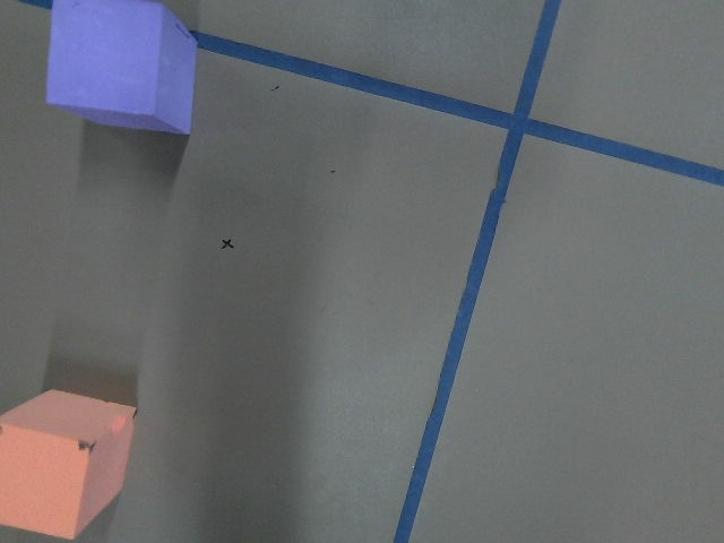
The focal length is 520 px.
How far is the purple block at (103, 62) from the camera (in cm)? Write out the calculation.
Physical span ≈ 8.1 cm
Edge pixels: (49, 58), (194, 69)
Span in pixels = √((194 - 49)² + (69 - 58)²) = 145 px
Distance = focal length · physical span / span in pixels = 520 · 8.1 / 145 = 29.0 cm
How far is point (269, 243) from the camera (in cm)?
34.9
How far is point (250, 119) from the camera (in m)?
0.34
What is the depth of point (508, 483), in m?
0.36
